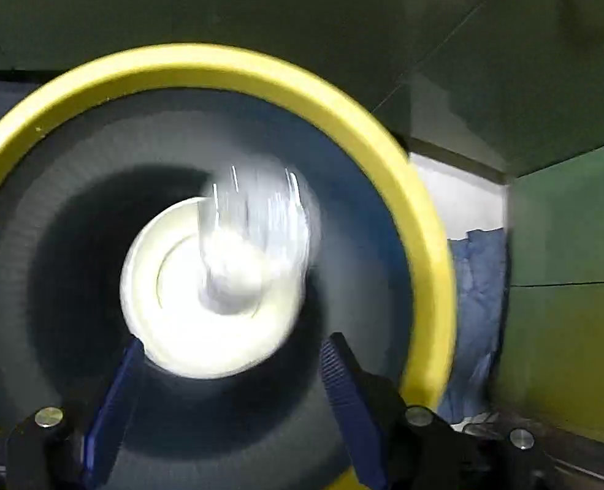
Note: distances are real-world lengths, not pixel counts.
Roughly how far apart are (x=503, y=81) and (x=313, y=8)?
35.1 centimetres

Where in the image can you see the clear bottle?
(253,241)

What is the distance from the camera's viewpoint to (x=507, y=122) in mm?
684

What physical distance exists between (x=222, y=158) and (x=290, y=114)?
0.044 metres

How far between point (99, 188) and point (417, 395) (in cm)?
18.9

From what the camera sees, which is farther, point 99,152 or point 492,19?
point 492,19

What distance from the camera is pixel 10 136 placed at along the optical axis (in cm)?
13.2

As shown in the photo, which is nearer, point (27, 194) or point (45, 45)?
point (27, 194)

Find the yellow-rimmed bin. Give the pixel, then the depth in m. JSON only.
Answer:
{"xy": [183, 63], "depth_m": 0.157}

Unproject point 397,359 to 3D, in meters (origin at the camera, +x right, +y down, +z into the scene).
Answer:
(0.048, 0.055, 0.174)

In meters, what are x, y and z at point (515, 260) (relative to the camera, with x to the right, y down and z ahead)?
(0.584, 0.037, 0.903)

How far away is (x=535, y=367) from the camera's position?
74.1 cm

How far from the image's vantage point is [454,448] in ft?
0.224

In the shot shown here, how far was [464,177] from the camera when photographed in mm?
1004

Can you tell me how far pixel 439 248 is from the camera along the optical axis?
0.552ft

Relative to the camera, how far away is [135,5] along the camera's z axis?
1.534ft

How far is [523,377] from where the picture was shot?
0.772 metres

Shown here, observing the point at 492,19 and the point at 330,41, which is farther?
the point at 330,41

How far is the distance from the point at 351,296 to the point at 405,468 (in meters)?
0.130
